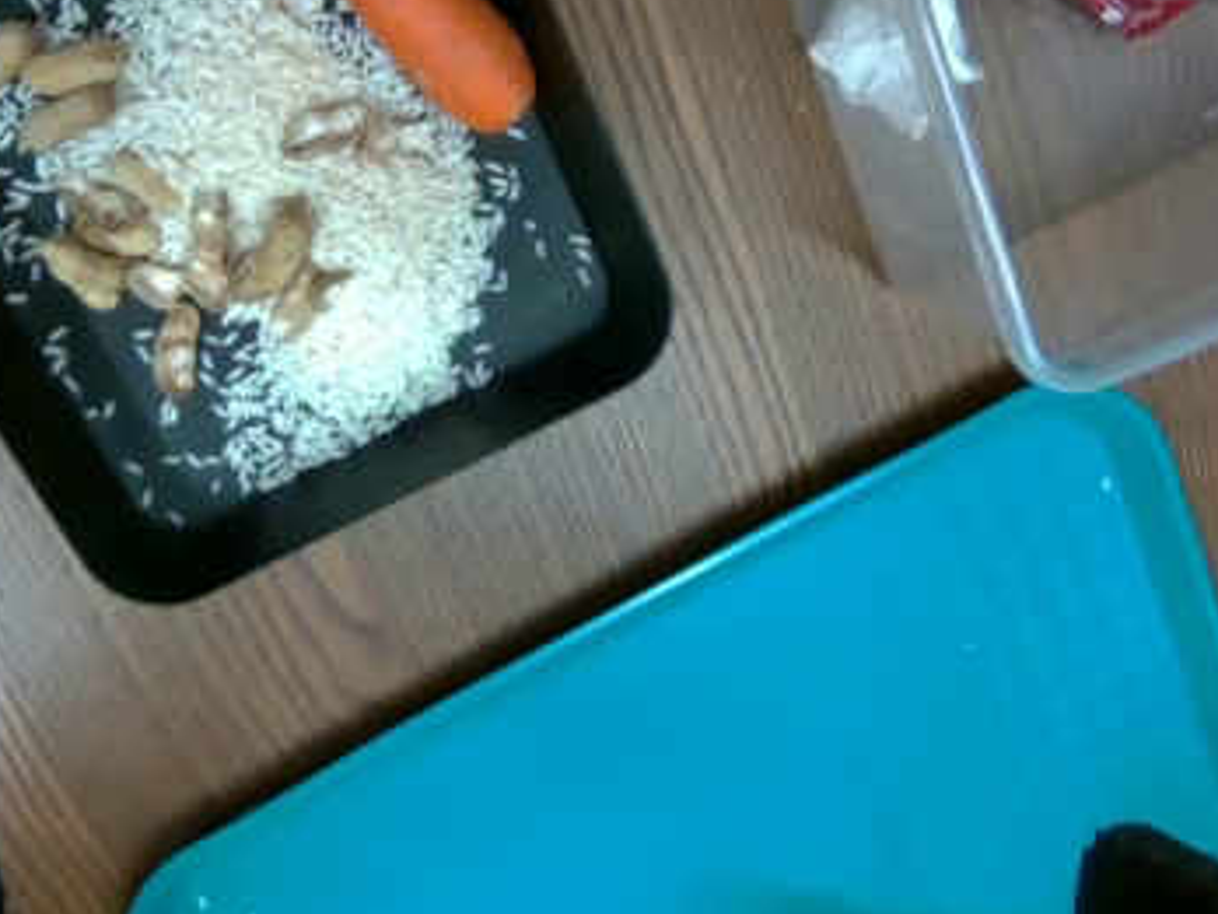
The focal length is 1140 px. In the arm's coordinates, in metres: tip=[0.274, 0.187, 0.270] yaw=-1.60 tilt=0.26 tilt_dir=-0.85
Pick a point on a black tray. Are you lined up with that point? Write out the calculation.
Black tray: pixel (166, 534)
Going straight down, the gripper lands at: (370, 336)
Offset right in the picture ≈ -0.066 m
Offset up in the picture ≈ -0.062 m
Picture right, in the arm's axes = (cos(yaw), sin(yaw)) = (cos(-1.60), sin(-1.60)) = (-0.029, -1.000)
Picture up, in the arm's axes = (-sin(yaw), cos(yaw)) = (1.000, -0.029)
Move = offset right × picture right + offset up × picture up = -0.066 × (-0.029, -1.000) + (-0.062) × (1.000, -0.029) = (-0.060, 0.068) m
Target = tip + move = (0.274, 0.187) + (-0.060, 0.068) = (0.214, 0.255) m
Length of the move = √((-0.060)² + 0.068²) = 0.091 m
Lined up (within 0.02 m)? 0.091 ≥ 0.02, so no
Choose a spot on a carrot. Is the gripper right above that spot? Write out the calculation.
Carrot: pixel (432, 19)
Going straight down, the gripper lands at: (370, 336)
Offset right in the picture ≈ 0.017 m
Offset up in the picture ≈ 0.091 m
Picture right, in the arm's axes = (cos(yaw), sin(yaw)) = (cos(-1.60), sin(-1.60)) = (-0.029, -1.000)
Picture up, in the arm's axes = (-sin(yaw), cos(yaw)) = (1.000, -0.029)
Move = offset right × picture right + offset up × picture up = 0.017 × (-0.029, -1.000) + 0.091 × (1.000, -0.029) = (0.091, -0.020) m
Target = tip + move = (0.274, 0.187) + (0.091, -0.020) = (0.365, 0.167) m
Length of the move = √(0.091² + (-0.020)²) = 0.093 m
Lined up (within 0.02 m)? 0.093 ≥ 0.02, so no
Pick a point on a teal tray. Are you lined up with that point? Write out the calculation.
Teal tray: pixel (701, 852)
Going straight down, the gripper lands at: (370, 336)
Offset right in the picture ≈ 0.118 m
Offset up in the picture ≈ -0.201 m
Picture right, in the arm's axes = (cos(yaw), sin(yaw)) = (cos(-1.60), sin(-1.60)) = (-0.029, -1.000)
Picture up, in the arm's axes = (-sin(yaw), cos(yaw)) = (1.000, -0.029)
Move = offset right × picture right + offset up × picture up = 0.118 × (-0.029, -1.000) + (-0.201) × (1.000, -0.029) = (-0.204, -0.112) m
Target = tip + move = (0.274, 0.187) + (-0.204, -0.112) = (0.070, 0.075) m
Length of the move = √((-0.204)² + (-0.112)²) = 0.233 m
Lined up (within 0.02 m)? 0.233 ≥ 0.02, so no
